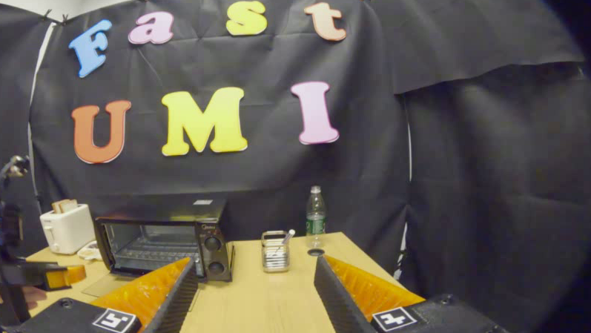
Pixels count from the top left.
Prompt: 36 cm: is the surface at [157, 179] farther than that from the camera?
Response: yes

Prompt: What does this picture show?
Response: A gripper's two orange and black fingers reach toward a wooden table holding a toaster oven, a white toaster, a small container and a bottle, with colourful letters on a black curtain behind.

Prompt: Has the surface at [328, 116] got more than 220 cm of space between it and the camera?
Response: no

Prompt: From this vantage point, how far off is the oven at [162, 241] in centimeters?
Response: approximately 64.0 cm

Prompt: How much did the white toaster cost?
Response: The photo can't tell us its price.

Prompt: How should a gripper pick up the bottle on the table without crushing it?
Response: Gently, around its sides, keeping it upright

